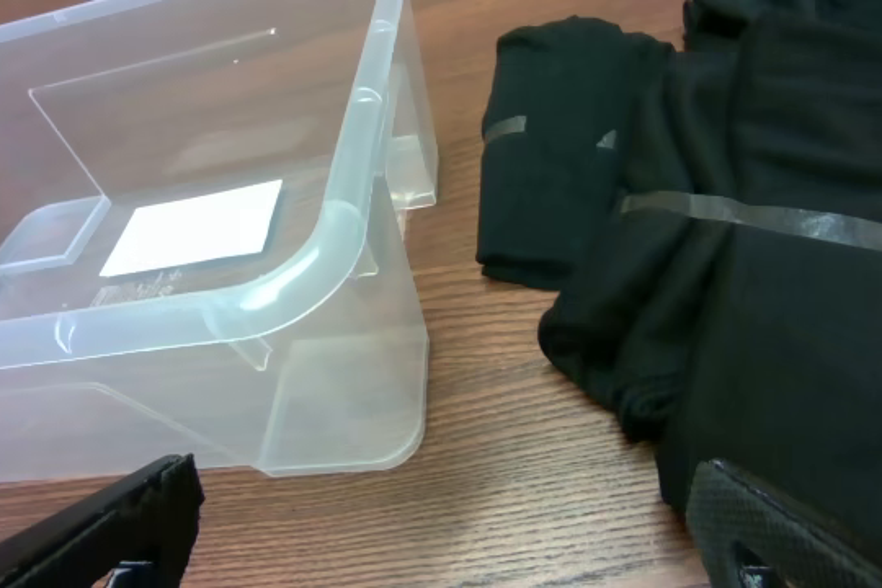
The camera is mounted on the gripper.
The container at <120, 108> is located 39 centimetres from the end effector's fingertips.
